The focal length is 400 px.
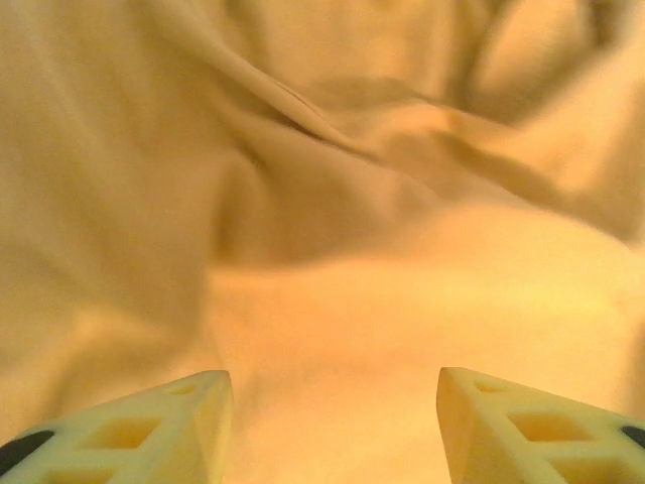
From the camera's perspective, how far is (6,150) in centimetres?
11.2

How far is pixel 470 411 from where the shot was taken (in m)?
0.073

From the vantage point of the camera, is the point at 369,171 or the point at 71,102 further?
the point at 369,171

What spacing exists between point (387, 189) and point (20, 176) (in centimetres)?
11.8

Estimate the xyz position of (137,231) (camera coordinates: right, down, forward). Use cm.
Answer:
(-6.0, -0.4, 12.4)

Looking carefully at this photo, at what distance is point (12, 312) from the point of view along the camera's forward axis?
11.4 centimetres

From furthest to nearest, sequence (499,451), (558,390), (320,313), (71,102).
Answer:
(558,390) > (320,313) > (71,102) > (499,451)

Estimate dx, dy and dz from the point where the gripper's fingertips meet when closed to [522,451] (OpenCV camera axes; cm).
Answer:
(2.7, -0.5, -3.6)

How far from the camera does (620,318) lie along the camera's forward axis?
19.5 cm

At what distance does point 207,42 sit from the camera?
0.416 feet

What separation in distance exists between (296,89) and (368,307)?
83mm

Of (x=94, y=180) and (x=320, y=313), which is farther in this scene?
(x=320, y=313)

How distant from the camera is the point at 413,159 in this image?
153 millimetres

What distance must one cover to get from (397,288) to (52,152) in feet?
0.405

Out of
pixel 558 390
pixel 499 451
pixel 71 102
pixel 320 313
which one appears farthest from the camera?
pixel 558 390

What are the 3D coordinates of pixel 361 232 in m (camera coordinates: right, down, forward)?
(0.013, -0.004, 0.148)

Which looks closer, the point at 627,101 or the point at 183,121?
the point at 183,121

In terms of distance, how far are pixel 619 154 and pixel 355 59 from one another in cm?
14.0

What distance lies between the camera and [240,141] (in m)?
0.132

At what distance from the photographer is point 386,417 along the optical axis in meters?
0.156

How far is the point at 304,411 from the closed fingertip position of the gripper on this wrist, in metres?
0.059

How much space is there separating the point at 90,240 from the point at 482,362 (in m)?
0.156

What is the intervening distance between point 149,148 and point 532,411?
0.122 meters

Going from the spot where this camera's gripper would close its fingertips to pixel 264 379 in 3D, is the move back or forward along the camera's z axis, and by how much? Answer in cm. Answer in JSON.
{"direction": "forward", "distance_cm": 4.6}

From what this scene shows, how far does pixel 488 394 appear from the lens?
0.246 feet

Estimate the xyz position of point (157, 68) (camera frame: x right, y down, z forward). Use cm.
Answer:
(-5.3, -5.5, 12.3)

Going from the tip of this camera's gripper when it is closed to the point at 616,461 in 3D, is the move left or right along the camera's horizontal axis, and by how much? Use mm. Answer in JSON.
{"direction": "right", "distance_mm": 40}
